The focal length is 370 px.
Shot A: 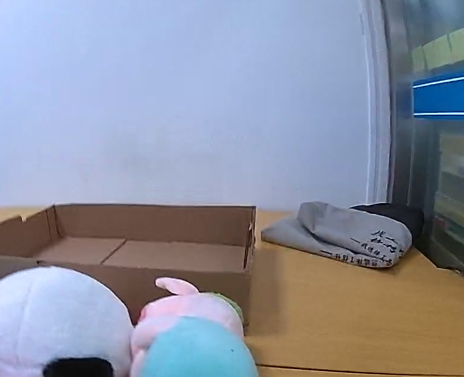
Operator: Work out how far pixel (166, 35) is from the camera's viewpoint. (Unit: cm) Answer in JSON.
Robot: {"answer_cm": 106.5}
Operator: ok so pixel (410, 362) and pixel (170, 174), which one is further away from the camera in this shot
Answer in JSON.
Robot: {"answer": "pixel (170, 174)"}
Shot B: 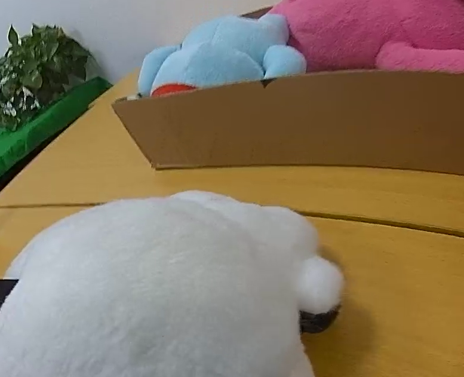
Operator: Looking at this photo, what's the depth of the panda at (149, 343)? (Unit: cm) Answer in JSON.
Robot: {"answer_cm": 9.0}
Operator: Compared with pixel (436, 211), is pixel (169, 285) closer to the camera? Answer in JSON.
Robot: {"answer": true}
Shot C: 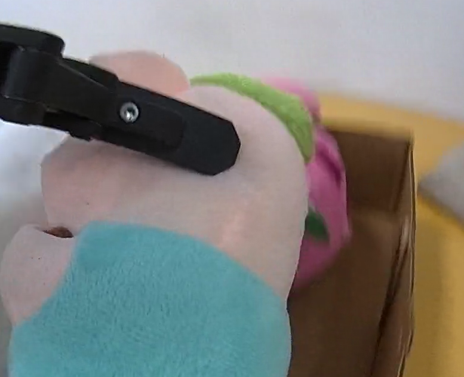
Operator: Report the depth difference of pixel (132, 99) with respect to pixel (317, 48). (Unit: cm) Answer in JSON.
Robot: {"answer_cm": -56.7}
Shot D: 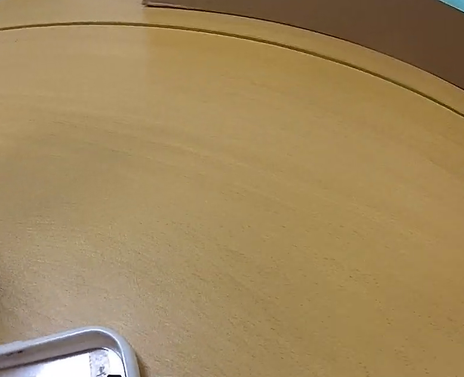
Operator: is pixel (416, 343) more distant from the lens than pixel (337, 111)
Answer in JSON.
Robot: {"answer": false}
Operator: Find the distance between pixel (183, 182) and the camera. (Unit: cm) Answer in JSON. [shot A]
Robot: {"answer_cm": 112.5}
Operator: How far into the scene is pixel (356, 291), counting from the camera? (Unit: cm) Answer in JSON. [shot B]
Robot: {"answer_cm": 19.5}
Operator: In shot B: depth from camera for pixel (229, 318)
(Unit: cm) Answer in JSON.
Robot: {"answer_cm": 10.1}
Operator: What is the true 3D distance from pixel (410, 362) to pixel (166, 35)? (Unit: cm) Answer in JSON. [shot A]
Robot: {"answer_cm": 104.2}
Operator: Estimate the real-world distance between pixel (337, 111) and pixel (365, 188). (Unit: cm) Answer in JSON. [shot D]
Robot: {"answer_cm": 7.5}
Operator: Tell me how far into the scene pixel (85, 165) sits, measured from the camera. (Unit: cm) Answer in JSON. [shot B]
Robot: {"answer_cm": 51.9}
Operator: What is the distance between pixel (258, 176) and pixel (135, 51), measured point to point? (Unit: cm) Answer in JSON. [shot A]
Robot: {"answer_cm": 53.6}
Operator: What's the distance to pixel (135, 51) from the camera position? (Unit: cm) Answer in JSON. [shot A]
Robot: {"answer_cm": 107.5}
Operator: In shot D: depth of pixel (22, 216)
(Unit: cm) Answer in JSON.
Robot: {"answer_cm": 17.6}
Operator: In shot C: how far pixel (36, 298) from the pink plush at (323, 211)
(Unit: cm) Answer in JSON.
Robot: {"answer_cm": 16.7}
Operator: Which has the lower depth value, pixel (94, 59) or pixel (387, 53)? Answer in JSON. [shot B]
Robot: {"answer": "pixel (387, 53)"}
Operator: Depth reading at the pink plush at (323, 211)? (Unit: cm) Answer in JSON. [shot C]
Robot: {"answer_cm": 21.6}
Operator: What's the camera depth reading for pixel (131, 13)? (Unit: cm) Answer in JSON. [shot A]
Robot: {"answer_cm": 105.8}
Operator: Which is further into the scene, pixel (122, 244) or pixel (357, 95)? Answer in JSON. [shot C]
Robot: {"answer": "pixel (357, 95)"}
